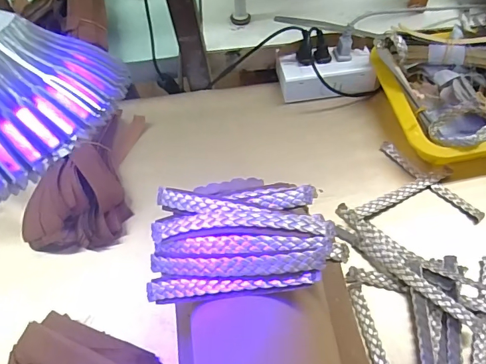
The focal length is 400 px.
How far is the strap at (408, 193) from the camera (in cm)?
44.6
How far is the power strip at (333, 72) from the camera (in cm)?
53.2
